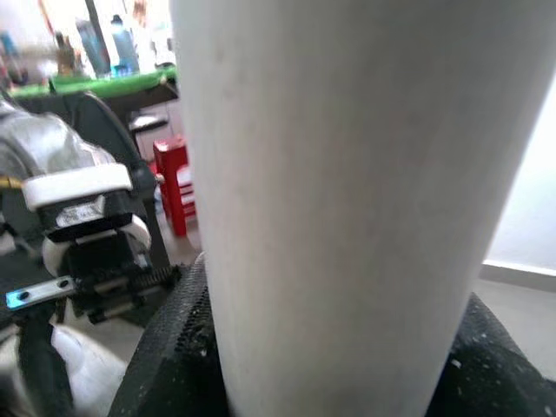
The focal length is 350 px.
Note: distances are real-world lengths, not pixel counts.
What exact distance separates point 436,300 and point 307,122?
0.036 metres

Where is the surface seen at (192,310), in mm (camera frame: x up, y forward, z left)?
(-20, 67, 17)

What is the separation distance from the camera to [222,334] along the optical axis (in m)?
0.060

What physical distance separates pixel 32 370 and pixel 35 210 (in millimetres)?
85

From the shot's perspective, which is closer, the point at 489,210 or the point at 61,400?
the point at 489,210

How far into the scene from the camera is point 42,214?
0.559 feet

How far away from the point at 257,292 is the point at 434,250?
2.8 centimetres

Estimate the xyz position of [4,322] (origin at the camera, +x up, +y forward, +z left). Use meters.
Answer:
(-0.061, 0.186, 0.146)

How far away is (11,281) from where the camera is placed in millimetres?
194

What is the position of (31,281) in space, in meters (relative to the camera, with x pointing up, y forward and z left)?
(-0.043, 0.202, 0.143)

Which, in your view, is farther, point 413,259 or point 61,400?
point 61,400

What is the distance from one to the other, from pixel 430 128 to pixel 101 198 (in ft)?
0.581

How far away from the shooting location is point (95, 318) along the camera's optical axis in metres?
0.227

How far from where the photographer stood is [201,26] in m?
0.044

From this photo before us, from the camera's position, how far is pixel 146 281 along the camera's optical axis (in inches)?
9.09

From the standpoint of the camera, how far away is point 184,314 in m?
0.066

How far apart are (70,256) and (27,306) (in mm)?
32

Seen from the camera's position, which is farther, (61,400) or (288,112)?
(61,400)

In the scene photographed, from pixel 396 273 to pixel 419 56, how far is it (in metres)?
0.030

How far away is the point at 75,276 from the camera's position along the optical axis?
206 mm

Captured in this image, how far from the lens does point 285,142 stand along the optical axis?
0.046 metres
